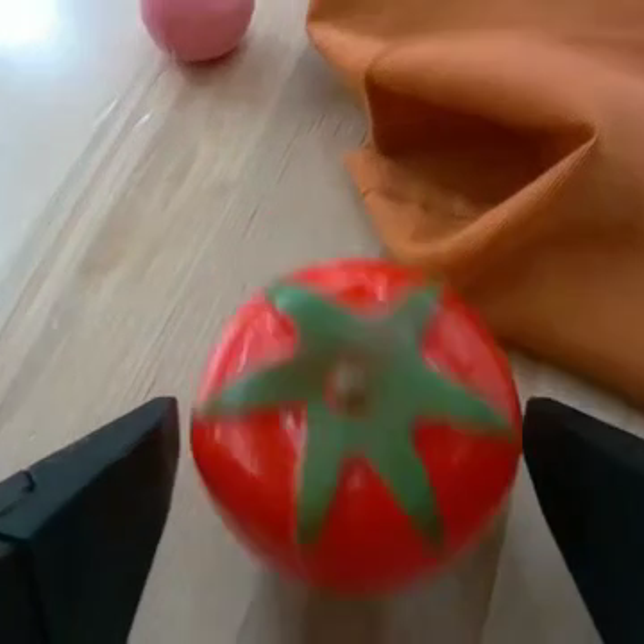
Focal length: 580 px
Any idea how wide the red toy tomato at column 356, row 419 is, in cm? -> About 5.1 cm
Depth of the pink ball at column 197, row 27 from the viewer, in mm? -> About 162 mm
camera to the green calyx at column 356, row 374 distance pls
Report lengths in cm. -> About 8.8 cm
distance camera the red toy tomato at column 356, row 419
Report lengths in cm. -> About 8.5 cm
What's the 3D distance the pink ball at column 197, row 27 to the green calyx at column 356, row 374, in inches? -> About 4.9 in
